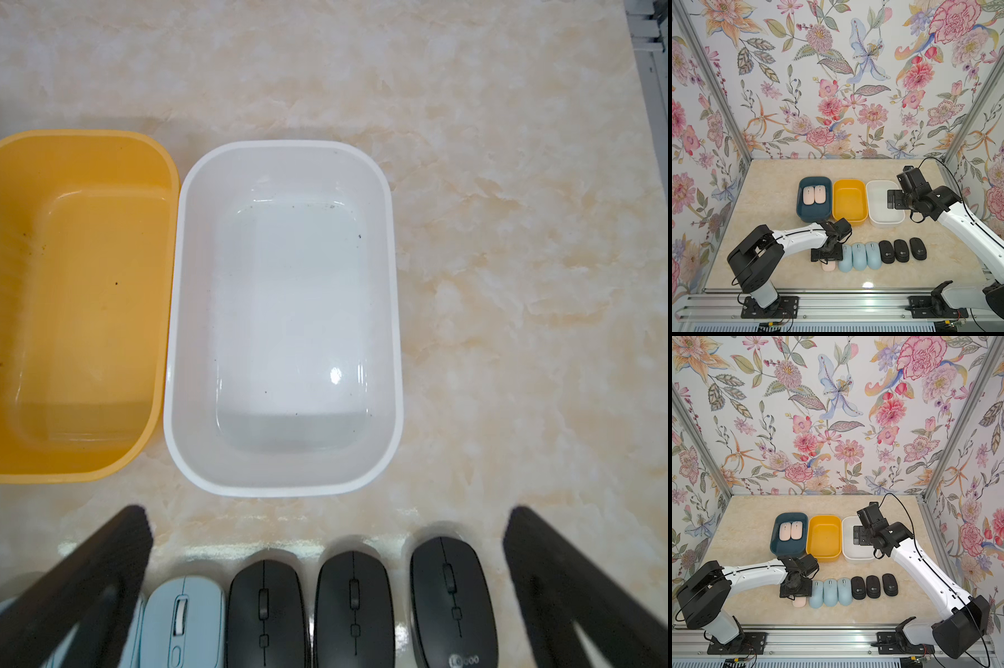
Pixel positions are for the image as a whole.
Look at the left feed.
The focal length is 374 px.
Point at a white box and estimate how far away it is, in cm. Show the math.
Location: (176, 290)
Endpoints: (284, 140), (284, 497)
Size in pixels = 497 - 140 = 357 px
Real size: about 24.7 cm
Depth = focal length * real size / size in pixels = 374 * 24.7 / 357 = 25.9 cm
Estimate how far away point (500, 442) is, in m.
0.317
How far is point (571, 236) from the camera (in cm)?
35.7
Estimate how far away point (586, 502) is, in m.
0.308
